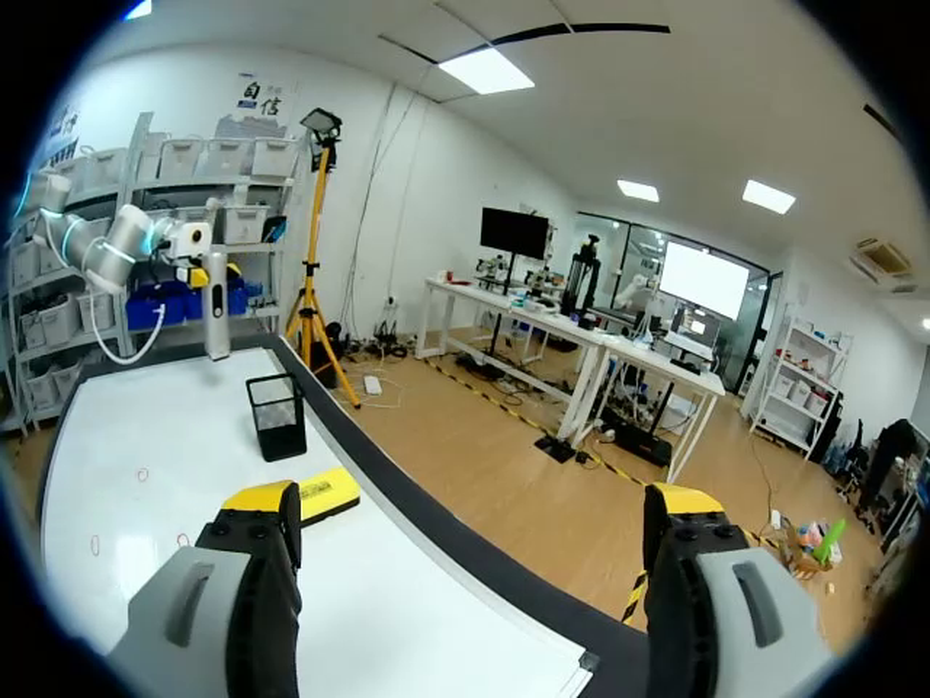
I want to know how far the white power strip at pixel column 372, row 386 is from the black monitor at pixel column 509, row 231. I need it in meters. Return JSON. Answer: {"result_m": 1.641}
